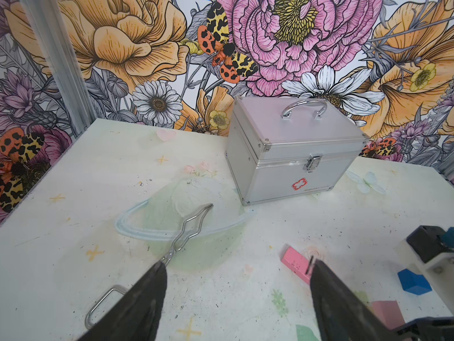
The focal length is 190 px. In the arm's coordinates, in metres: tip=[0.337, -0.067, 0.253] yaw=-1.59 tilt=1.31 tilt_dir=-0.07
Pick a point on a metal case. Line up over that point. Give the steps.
Metal case: at (292, 153)
Where the gripper would land: below the picture
Gap right in the picture ≈ 0.120 m
Gap up in the picture ≈ 0.232 m
Picture right, in the arm's axes = (cos(yaw), sin(yaw)) = (cos(-1.59), sin(-1.59)) = (-0.019, -1.000)
Picture up, in the arm's axes = (-sin(yaw), cos(yaw)) = (1.000, -0.019)
Move = gap right × picture right + gap up × picture up = 0.120 × (-0.019, -1.000) + 0.232 × (1.000, -0.019) = (0.230, -0.124) m
New position = tip + move = (0.337, -0.067) + (0.230, -0.124) = (0.567, -0.191) m
Distance to move = √(0.230² + (-0.124)²) = 0.261 m
Already lined up (within 0.02 m)? 0.261 ≥ 0.02, so no
